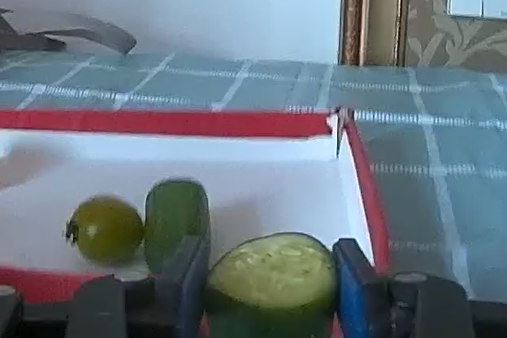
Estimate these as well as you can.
(1) Using the red box seen at (x=372, y=193) as the anchor, say whether the green tomato seen at (x=104, y=228) is right or left of it in the image.
Solution: left
(2) In screen terms, is the green tomato seen at (x=104, y=228) up or down from the red tray seen at (x=359, y=156)?
Solution: down
(3) In the robot's view, is the green tomato seen at (x=104, y=228) wider than 2.1in? Reply YES or NO.
Solution: NO.
(4) Against the cucumber, is the red tray seen at (x=359, y=156) down or up in the picture?
Solution: up
(5) Tell me the move, in the camera's own directions (left/right, up/down, forward/back), that brings the cucumber seen at (x=174, y=217) to where the red box seen at (x=372, y=193) is. Use inches. No need to be exact.
Solution: right by 4, up by 0, forward by 1
(6) The red tray seen at (x=359, y=156) is fixed in place; which horizontal direction should the green tomato seen at (x=104, y=228) be shifted to reach it?
Solution: right
